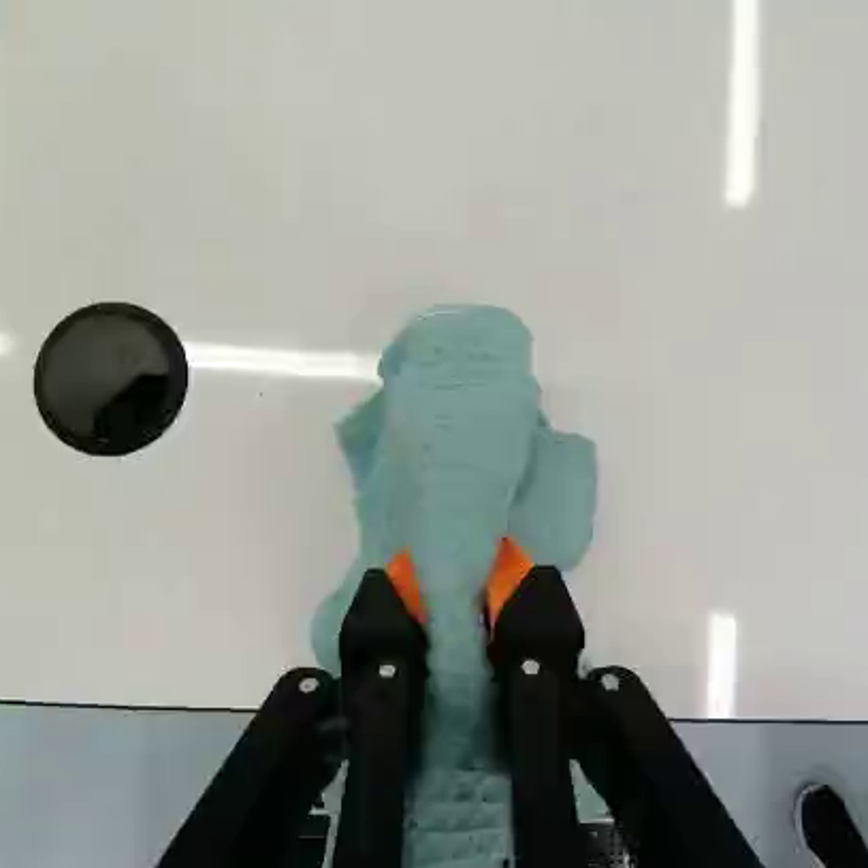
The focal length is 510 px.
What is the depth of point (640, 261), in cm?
29.7
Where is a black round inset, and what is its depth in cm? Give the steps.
Position in the image: (109, 374)
Endpoints: (110, 303), (110, 455)
Span in the image = 455 - 303 = 152 px
Real span ≈ 8.8 cm
Distance from the camera = focal length × real span / span in the image = 510 × 8.8 / 152 = 29.5 cm
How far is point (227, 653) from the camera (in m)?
0.284
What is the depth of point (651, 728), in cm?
11.0
